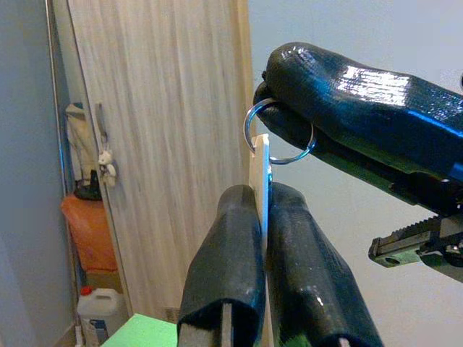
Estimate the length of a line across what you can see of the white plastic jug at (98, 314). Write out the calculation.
Physical size ≈ 16.3 cm
Edges: (81, 318), (126, 308)
Apparent size = √((126 − 81)² + (318 − 308)²) = 46 px
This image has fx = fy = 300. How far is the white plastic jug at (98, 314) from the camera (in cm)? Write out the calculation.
Depth = focal length × physical size / apparent size = 300 × 16.3 / 46 = 106.3 cm
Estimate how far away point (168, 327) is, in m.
0.594
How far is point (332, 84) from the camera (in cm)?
8.7
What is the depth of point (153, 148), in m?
0.831
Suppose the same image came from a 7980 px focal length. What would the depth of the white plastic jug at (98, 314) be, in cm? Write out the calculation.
Depth = focal length × physical size / apparent size = 7980 × 16.3 / 46 = 2827.7 cm
